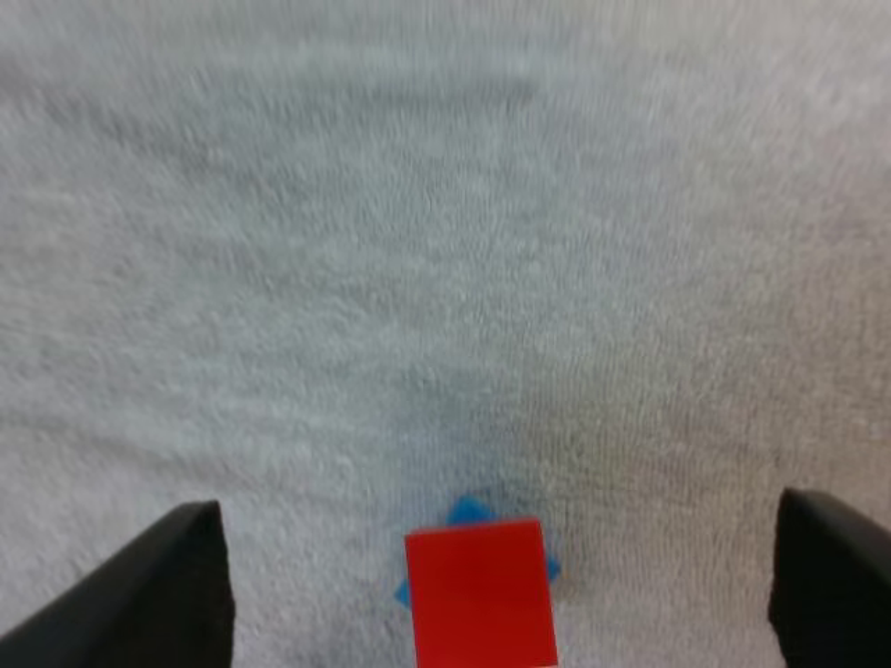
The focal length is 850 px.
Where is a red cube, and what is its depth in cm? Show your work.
Position in the image: (481, 593)
Edges: (412, 605), (548, 591)
Size in the image = sqrt((548 - 412)^2 + (605 - 591)^2) = 137 px
True size: about 3.8 cm
Distance = focal length * true size / size in the image = 850 * 3.8 / 137 = 23.6 cm
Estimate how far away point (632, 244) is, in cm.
31.7
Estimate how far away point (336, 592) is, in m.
0.310
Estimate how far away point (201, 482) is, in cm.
31.4
